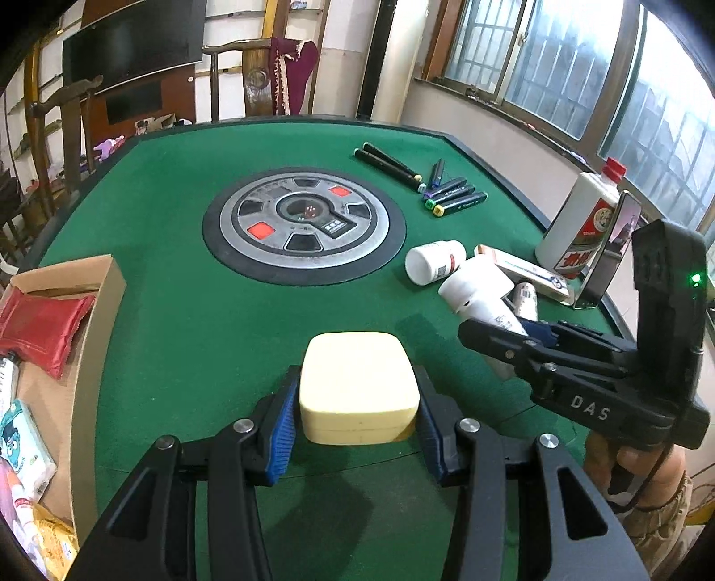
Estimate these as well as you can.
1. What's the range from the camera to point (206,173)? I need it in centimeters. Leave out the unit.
33.2
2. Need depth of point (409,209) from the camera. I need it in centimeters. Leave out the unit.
33.6
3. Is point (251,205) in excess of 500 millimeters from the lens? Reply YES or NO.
NO.
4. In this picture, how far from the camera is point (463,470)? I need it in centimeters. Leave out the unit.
6.3
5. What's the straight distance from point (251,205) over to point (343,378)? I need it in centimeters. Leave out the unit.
26.1
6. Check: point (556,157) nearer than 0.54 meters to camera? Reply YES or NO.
NO.
